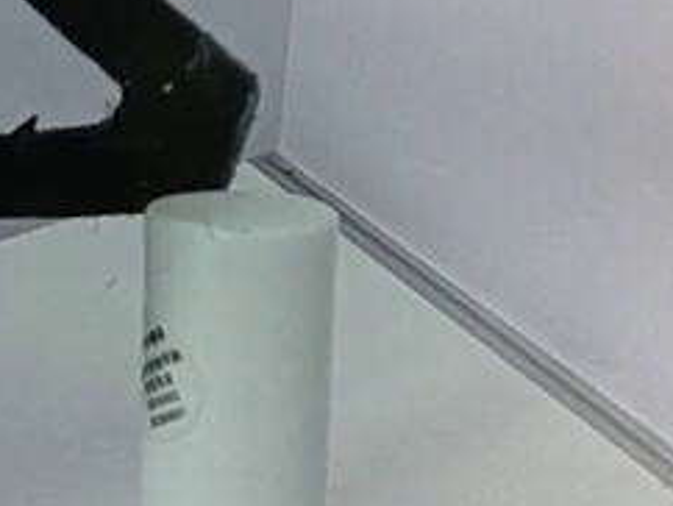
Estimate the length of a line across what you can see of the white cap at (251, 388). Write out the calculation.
Real size ≈ 1.5 cm
Edge pixels: (141, 385), (328, 391)
Apparent size = √((328 − 141)² + (391 − 385)²) = 187 px
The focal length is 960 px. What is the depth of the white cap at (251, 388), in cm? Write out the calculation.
Distance from the camera = focal length × real size ÷ apparent size = 960 × 1.5 ÷ 187 = 7.7 cm
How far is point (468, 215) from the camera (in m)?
0.746
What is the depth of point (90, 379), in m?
0.636
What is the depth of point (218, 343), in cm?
7.1
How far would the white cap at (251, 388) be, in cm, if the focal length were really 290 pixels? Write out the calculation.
Distance from the camera = focal length × real size ÷ apparent size = 290 × 1.5 ÷ 187 = 2.3 cm
